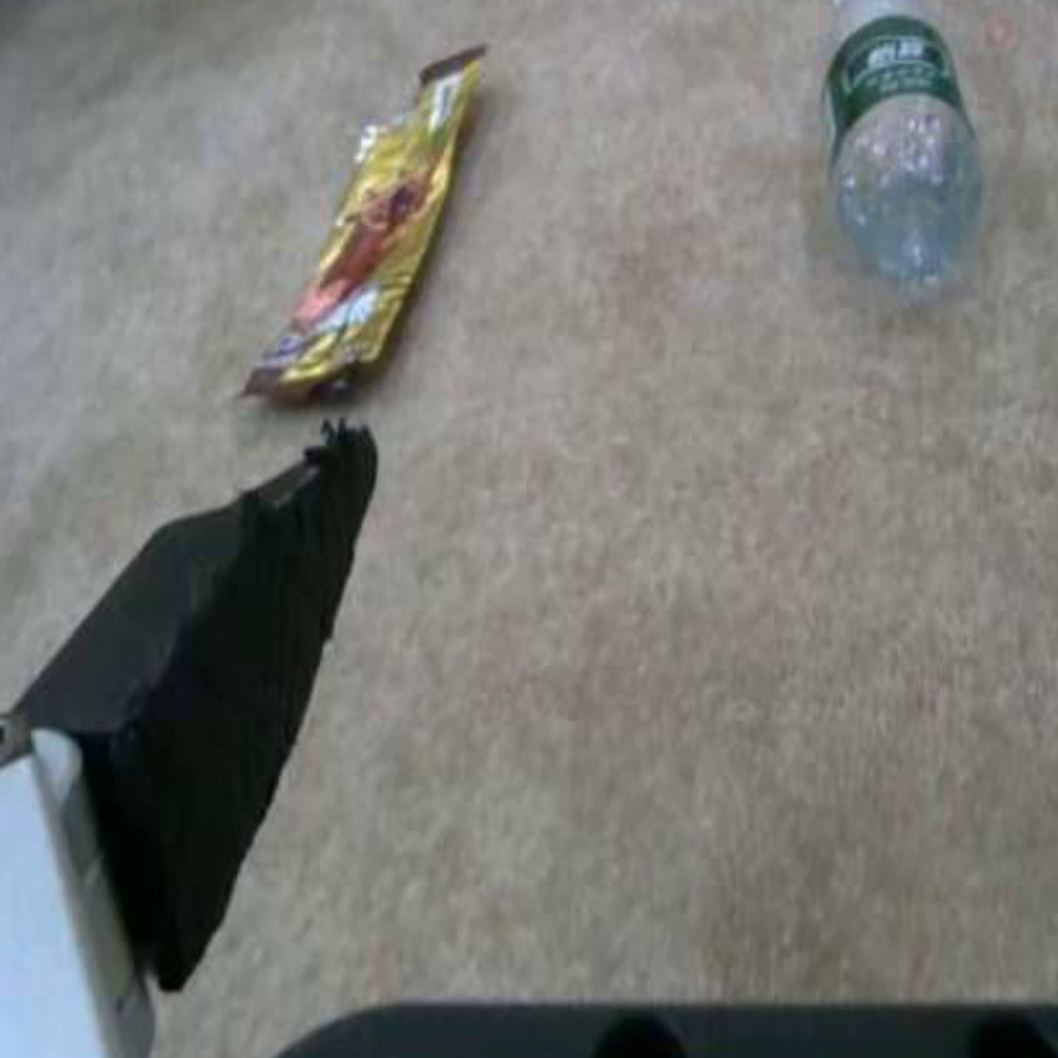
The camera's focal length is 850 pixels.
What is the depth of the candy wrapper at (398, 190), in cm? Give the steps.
Actual size ≈ 20.5 cm
Endpoints: (303, 396), (463, 50)
Size in the image = √((463 - 303)² + (396 - 50)²) = 381 px
Depth = focal length · actual size / size in the image = 850 · 20.5 / 381 = 45.7 cm
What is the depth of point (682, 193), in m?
0.428
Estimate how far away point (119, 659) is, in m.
0.077
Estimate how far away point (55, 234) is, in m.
0.571
